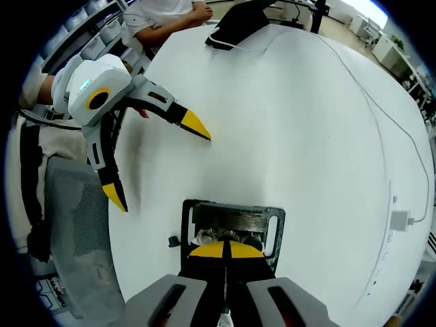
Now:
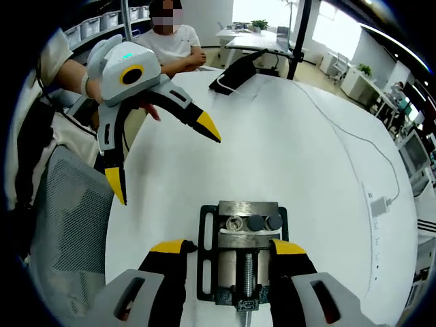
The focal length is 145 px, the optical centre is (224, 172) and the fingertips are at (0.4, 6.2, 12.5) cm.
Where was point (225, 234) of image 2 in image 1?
[198, 244]
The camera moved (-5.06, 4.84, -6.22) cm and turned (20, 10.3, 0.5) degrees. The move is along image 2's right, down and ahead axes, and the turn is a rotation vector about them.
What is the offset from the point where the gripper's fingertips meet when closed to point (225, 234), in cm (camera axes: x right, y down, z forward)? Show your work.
In image 1: (198, 244)
Lens distortion: small
With the camera's turn undone = (198, 244) rotated by (-20, -10.3, -0.5) degrees = (158, 333)
Parallax in y = 333 - 234 = 99 px
Pixels from centre = 333 - 172 = 161 px
Depth = (focal length · move down - pixels from centre · move ahead) / parallax = (145 · 4.84 - 161 · (-6.22)) / 99 = (701.8 - (-1001.42)) / 99 = 1703.22 / 99 = 17.2 cm
Right of the camera ≈ 0.0 cm
Down from the camera ≈ 7.8 cm
From the fingertips = (right, down, depth) - fingertips = (0.0, 7.8, 17.2) - (0.4, 6.2, 12.5) = (-0.4, 1.6, 4.7) cm
Would the fingertips close on that exact spot? no
